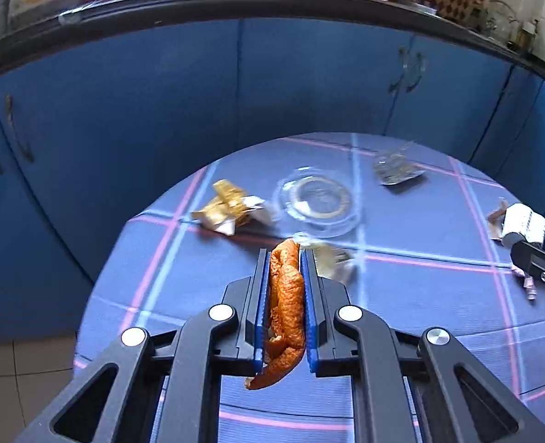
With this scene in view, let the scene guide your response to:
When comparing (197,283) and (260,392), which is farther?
(197,283)

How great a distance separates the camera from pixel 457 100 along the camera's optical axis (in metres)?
0.671

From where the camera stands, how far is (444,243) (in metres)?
0.259

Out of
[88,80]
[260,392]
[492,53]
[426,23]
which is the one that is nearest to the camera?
[260,392]

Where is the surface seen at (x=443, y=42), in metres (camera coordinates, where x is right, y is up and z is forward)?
(0.399, 0.410, 0.475)

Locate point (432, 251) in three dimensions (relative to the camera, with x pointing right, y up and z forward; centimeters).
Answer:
(15.9, -3.4, 25.2)

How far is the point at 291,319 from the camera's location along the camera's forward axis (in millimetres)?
90

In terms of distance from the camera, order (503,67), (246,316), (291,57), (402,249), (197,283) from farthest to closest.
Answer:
1. (503,67)
2. (291,57)
3. (402,249)
4. (197,283)
5. (246,316)

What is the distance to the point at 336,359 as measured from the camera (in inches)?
2.56

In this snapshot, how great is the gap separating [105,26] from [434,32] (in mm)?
632

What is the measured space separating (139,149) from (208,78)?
0.491ft

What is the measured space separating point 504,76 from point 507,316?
104.0 centimetres

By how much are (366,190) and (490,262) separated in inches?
6.67

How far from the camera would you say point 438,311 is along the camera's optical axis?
209 millimetres

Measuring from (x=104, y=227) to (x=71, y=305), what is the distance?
0.318 m

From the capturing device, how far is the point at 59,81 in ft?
0.830

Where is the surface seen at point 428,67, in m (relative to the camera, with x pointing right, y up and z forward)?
(0.364, 0.353, 0.518)

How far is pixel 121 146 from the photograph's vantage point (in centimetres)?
37.0

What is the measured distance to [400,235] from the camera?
264 mm

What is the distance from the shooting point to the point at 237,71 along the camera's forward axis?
0.369 meters

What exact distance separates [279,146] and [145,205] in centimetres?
27.8

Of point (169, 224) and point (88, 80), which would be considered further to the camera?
point (88, 80)
